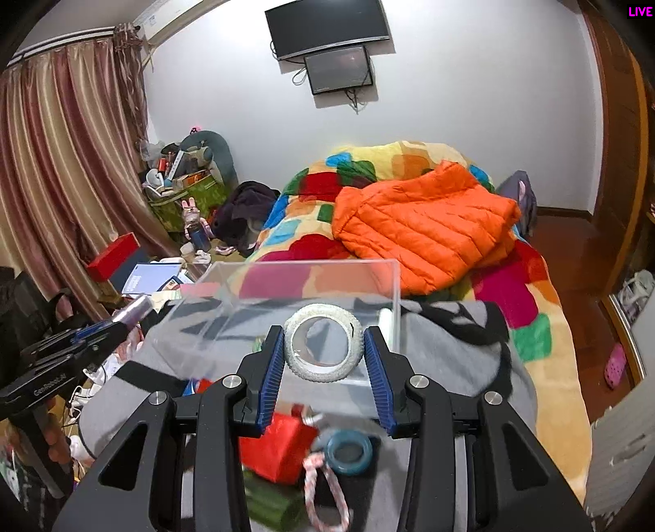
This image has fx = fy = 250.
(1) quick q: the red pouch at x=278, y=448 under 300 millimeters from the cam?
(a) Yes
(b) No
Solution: (a) Yes
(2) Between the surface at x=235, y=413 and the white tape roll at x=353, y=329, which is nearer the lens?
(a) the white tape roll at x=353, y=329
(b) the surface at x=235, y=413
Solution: (b) the surface at x=235, y=413
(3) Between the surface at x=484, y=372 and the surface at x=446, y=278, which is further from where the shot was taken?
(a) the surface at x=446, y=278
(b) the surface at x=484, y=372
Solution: (a) the surface at x=446, y=278
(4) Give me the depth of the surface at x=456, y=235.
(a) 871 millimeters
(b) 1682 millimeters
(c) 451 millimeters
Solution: (c) 451 millimeters
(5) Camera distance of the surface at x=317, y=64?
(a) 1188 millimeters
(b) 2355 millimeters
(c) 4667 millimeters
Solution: (a) 1188 millimeters
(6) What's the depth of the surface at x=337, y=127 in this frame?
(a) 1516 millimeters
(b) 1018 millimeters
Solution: (a) 1516 millimeters
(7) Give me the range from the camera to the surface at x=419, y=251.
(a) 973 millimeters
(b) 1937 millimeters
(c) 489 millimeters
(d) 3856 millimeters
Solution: (c) 489 millimeters
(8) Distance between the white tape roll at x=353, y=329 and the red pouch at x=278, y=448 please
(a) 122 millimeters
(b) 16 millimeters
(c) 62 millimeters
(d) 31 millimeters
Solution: (a) 122 millimeters
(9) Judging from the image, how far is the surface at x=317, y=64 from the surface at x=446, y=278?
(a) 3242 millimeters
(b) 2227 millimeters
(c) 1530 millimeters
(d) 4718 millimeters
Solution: (c) 1530 millimeters
